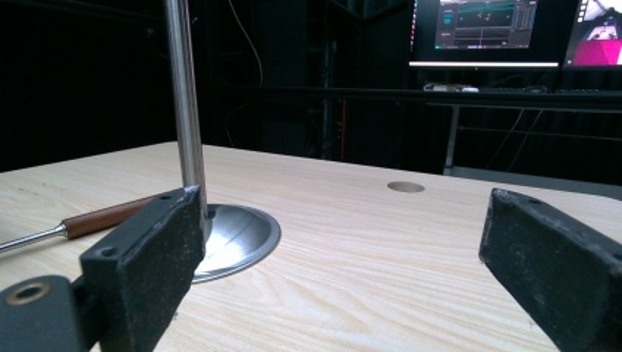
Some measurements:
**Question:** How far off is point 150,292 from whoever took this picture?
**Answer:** 65 millimetres

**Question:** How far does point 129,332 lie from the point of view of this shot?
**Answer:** 59 millimetres

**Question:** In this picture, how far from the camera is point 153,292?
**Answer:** 66 millimetres

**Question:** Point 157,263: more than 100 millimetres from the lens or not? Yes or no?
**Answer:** no

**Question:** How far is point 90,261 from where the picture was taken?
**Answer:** 56 millimetres

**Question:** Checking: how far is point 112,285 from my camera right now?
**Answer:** 56 millimetres

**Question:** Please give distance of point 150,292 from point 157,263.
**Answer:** 6 millimetres

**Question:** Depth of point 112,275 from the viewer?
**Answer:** 56 millimetres

